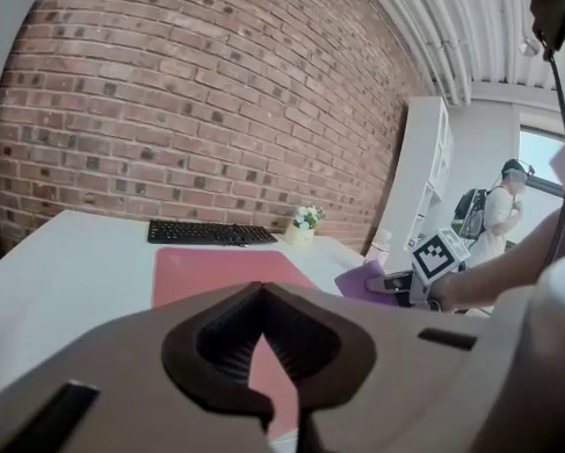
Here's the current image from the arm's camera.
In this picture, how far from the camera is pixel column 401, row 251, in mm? 1202
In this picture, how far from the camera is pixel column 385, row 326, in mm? 62
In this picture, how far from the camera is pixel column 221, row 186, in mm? 600
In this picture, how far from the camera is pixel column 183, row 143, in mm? 467
